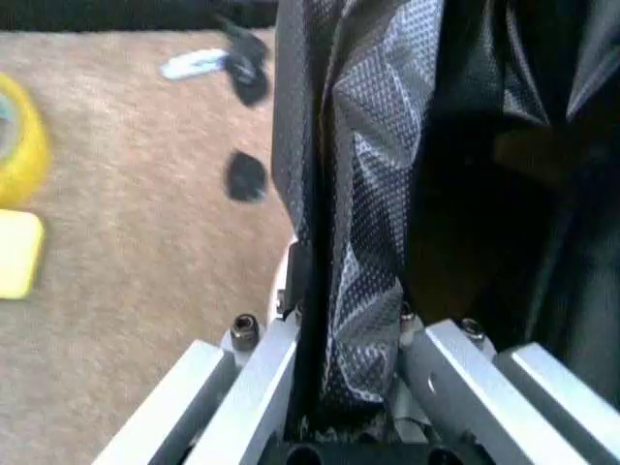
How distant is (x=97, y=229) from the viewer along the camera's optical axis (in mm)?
401

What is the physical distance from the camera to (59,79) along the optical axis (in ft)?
1.414

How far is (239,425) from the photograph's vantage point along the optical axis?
0.065m

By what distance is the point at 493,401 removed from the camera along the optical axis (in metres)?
0.068

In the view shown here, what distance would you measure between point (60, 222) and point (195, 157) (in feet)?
0.580

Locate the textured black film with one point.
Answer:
[373, 243]

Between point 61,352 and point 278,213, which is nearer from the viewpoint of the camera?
point 61,352

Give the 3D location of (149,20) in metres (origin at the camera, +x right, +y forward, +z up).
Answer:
(-0.237, 0.471, 0.244)

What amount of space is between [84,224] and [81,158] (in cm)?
7.1

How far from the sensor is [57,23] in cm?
42.7

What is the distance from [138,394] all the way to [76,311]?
10.5cm

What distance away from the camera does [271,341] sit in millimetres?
86

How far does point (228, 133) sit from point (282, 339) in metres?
0.448

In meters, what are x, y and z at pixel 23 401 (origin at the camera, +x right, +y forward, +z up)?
(-0.301, 0.335, -0.130)

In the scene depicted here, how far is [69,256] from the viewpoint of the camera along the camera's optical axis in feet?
1.256

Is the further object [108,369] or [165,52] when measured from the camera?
[165,52]

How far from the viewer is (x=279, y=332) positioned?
0.088m

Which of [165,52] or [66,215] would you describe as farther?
[165,52]
